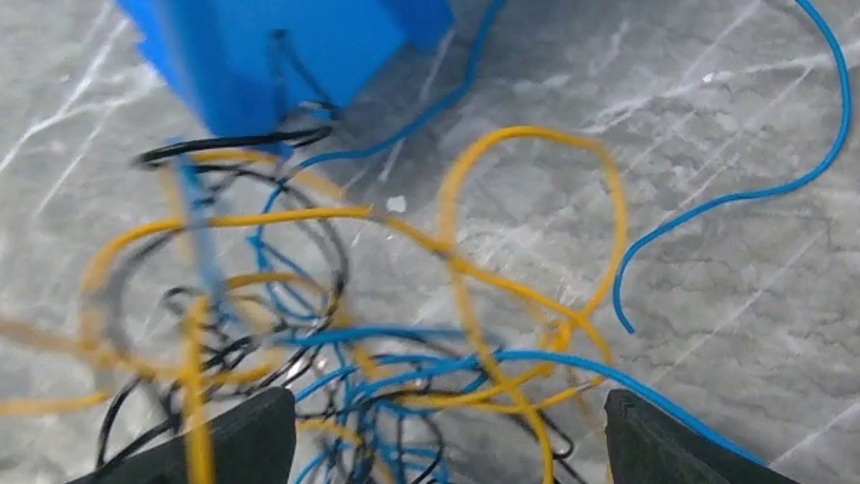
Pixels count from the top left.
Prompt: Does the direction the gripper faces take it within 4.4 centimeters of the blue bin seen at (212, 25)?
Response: No

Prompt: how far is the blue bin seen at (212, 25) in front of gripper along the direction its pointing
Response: 6.0 centimeters

